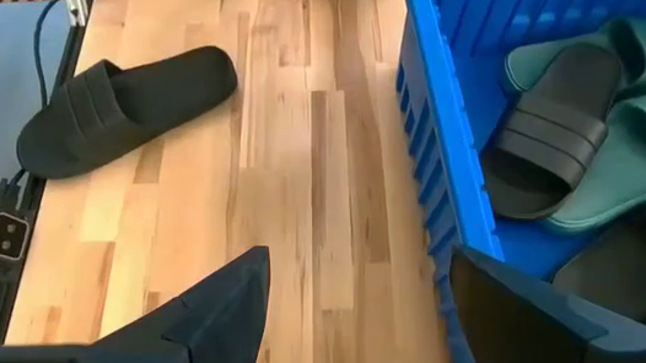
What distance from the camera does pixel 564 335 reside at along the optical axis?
0.211 ft

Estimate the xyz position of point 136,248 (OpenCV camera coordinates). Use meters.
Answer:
(-0.211, 0.076, 0.449)

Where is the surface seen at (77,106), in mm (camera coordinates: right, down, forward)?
(-280, -86, 456)

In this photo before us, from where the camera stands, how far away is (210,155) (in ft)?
1.64

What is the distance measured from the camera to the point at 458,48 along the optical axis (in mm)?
527

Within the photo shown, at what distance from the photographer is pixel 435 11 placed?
0.34m

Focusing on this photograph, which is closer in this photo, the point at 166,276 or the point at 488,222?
the point at 488,222

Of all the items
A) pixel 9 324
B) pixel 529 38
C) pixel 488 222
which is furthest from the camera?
pixel 529 38

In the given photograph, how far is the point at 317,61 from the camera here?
56.5 cm

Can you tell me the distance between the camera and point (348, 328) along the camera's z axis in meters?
0.42

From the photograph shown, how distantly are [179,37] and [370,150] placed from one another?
12.62 inches

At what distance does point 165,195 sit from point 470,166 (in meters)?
0.35

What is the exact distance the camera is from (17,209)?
454 mm

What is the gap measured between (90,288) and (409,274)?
0.35 meters

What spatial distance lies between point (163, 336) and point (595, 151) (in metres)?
0.45

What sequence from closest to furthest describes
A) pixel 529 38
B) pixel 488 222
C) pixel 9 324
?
pixel 488 222
pixel 9 324
pixel 529 38

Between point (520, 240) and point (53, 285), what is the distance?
514 mm

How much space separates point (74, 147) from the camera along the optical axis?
45.4 centimetres

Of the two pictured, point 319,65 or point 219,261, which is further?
point 319,65

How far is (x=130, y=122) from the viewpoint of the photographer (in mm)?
453

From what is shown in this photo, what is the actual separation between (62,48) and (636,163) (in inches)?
29.37

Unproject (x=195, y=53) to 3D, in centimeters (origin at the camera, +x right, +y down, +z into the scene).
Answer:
(-16.5, -16.7, 52.4)

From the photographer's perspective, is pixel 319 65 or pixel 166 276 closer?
pixel 166 276
